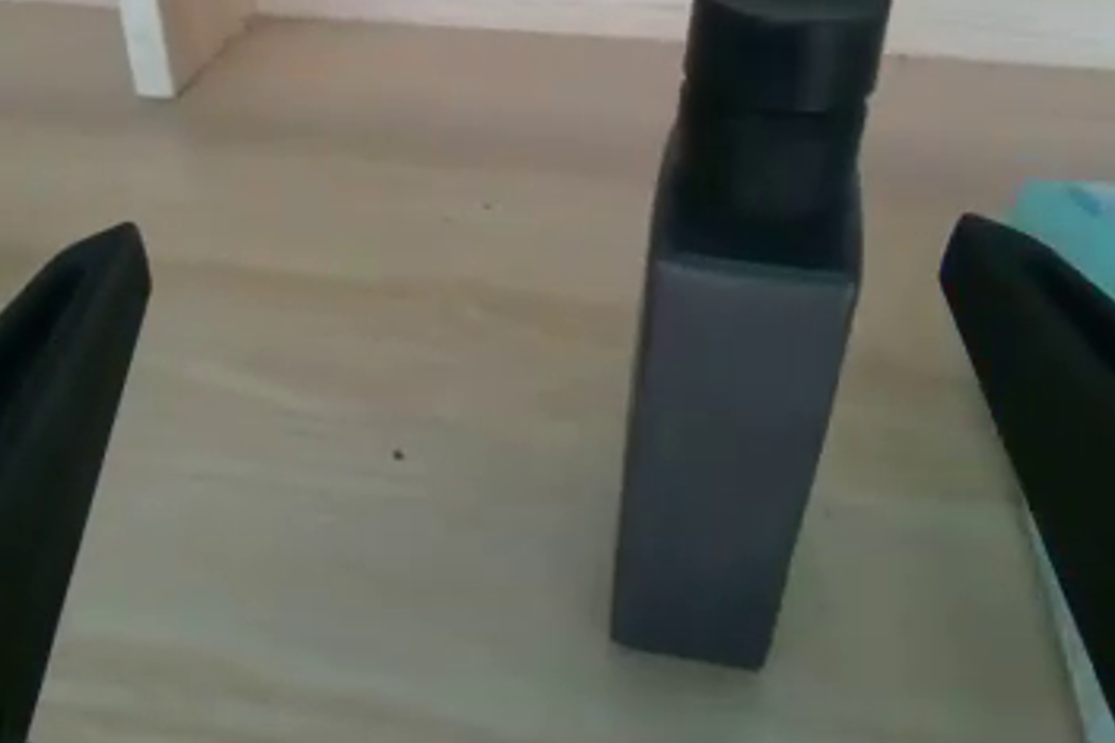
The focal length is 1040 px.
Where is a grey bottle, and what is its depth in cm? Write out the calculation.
Pixel: (748, 331)
Edge pixels: (646, 289), (854, 314)
Span in the image = √((854 - 646)² + (314 - 289)²) = 209 px
Actual span ≈ 3.3 cm
Depth = focal length × actual span / span in the image = 1040 × 3.3 / 209 = 16.4 cm
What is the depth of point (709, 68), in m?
0.16
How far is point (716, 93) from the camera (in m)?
0.16
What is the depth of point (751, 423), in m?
0.18
